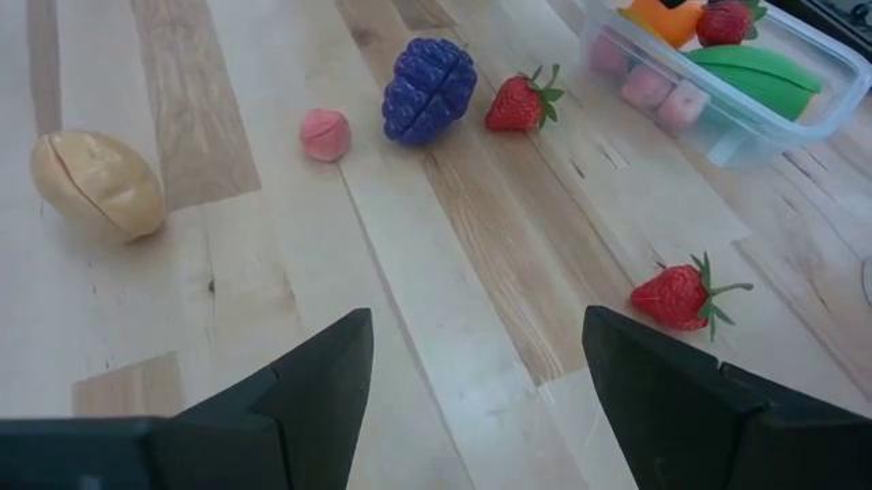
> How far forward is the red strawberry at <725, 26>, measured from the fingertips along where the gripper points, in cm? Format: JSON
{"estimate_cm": 23.0}
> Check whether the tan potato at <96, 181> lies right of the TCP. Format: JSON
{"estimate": false}
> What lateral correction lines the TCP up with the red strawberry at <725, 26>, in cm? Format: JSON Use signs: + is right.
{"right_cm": 18.2}
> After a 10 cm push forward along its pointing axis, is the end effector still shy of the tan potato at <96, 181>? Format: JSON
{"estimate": false}
